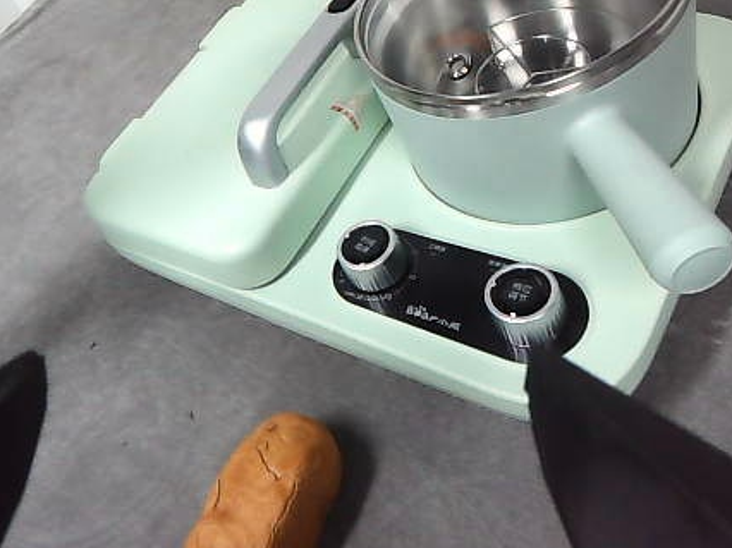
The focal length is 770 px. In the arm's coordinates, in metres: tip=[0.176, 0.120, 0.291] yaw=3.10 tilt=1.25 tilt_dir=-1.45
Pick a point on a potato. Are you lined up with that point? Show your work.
Potato: pixel (250, 543)
Going straight down, the gripper lands: below the image
Error right in the image ≈ -0.122 m
Error up in the image ≈ 0.084 m
Image right, in the arm's axes = (cos(yaw), sin(yaw)) = (cos(3.10), sin(3.10)) = (-0.999, 0.042)
Image up, in the arm's axes = (-sin(yaw), cos(yaw)) = (-0.042, -0.999)
Move = error right × image right + error up × image up = -0.122 × (-0.999, 0.042) + 0.084 × (-0.042, -0.999) = (0.118, -0.089) m
New position = tip + move = (0.176, 0.120) + (0.118, -0.089) = (0.294, 0.031) m
Distance to move = √(0.118² + (-0.089)²) = 0.148 m
Lined up (within 0.02 m)? 0.148 ≥ 0.02, so no
